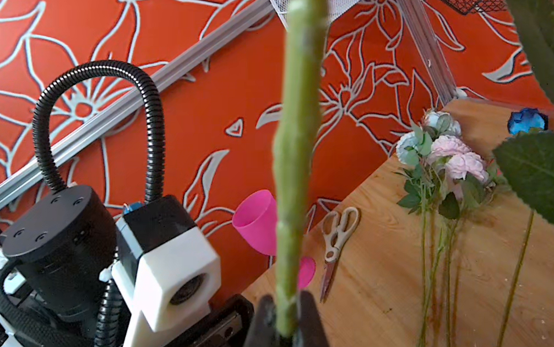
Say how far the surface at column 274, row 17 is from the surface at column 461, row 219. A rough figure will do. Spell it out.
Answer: Nineteen inches.
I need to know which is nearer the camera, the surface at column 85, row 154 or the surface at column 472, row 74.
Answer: The surface at column 85, row 154.
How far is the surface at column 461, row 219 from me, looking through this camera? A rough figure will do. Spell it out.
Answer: Twenty-five inches.
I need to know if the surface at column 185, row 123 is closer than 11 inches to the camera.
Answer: No.
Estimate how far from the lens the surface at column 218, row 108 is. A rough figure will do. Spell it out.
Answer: Twenty-nine inches.
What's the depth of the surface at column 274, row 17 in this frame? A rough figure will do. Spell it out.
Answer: Twenty-eight inches.
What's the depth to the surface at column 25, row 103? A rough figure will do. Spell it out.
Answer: Twenty-four inches.
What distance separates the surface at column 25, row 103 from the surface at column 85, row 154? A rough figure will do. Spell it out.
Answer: Five inches.
